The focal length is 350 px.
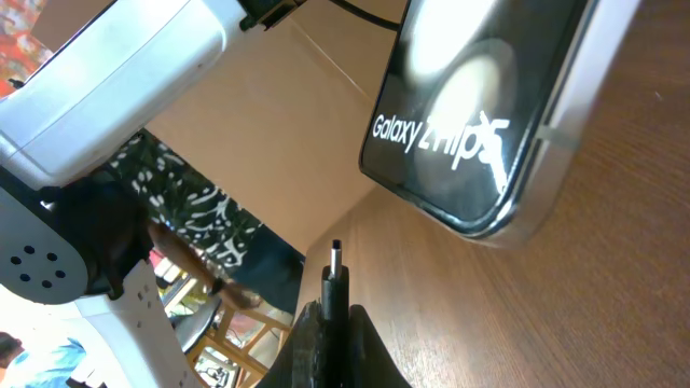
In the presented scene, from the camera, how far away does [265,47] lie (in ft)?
2.342

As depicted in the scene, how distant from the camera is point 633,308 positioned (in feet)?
0.846

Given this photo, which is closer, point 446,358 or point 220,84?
point 446,358

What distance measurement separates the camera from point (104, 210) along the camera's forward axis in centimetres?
26.3

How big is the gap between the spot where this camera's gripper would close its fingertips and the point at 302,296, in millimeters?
671

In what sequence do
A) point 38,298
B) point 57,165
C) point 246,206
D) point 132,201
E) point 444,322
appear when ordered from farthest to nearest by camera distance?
point 246,206, point 444,322, point 132,201, point 38,298, point 57,165

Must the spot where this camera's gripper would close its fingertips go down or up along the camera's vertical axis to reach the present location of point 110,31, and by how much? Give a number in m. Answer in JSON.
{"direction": "up", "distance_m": 0.125}

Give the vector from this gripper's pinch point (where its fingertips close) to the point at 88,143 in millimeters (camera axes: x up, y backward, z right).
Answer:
(66, -123, -159)

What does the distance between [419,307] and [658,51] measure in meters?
0.415

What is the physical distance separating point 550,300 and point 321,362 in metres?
0.317

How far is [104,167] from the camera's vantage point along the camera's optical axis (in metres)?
0.279

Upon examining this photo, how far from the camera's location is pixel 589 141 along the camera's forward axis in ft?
1.310

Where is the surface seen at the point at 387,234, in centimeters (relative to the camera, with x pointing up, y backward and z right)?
(-7.4, -62.3, 8.1)

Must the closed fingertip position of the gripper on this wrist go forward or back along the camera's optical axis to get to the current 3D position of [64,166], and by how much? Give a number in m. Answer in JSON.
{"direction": "forward", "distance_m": 0.128}

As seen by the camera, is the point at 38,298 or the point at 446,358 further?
the point at 446,358

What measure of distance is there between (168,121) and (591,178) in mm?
790

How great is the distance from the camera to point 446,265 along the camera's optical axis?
1.474 feet

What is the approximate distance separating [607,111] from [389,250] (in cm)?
34.8

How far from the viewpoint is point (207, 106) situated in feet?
2.527

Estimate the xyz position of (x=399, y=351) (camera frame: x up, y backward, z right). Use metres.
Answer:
(-0.188, -0.413, 0.068)

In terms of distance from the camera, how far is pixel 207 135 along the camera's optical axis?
2.616ft

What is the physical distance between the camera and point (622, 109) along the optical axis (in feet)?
1.287

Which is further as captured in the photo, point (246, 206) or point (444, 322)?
point (246, 206)

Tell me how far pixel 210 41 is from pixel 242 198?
2.279 feet

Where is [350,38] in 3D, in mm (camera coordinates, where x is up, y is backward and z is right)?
(308, -696, 18)

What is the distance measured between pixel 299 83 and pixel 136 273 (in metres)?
0.543

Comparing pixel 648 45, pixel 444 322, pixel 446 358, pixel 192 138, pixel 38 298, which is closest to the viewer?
pixel 38 298
